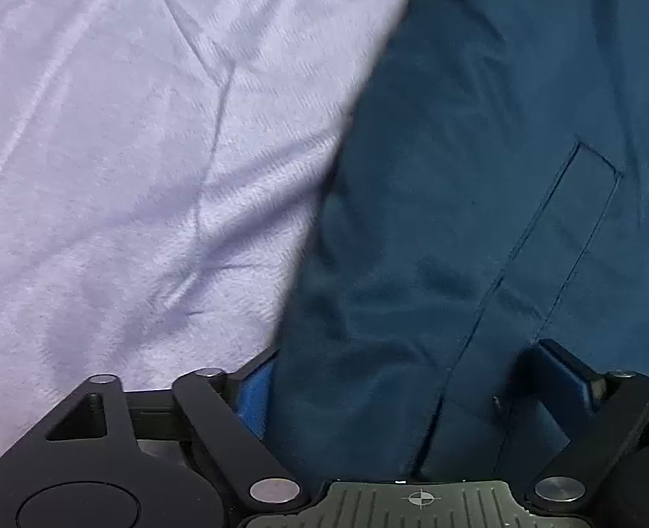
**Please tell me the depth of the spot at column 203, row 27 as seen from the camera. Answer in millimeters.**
199 millimeters

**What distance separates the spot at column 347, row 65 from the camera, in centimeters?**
19.9 centimeters

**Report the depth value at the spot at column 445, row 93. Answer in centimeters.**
15.7 centimeters

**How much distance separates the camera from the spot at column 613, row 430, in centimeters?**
7.2 centimeters

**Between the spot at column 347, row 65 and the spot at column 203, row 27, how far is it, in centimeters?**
6.8 centimeters

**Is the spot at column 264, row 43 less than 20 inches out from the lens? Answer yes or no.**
yes

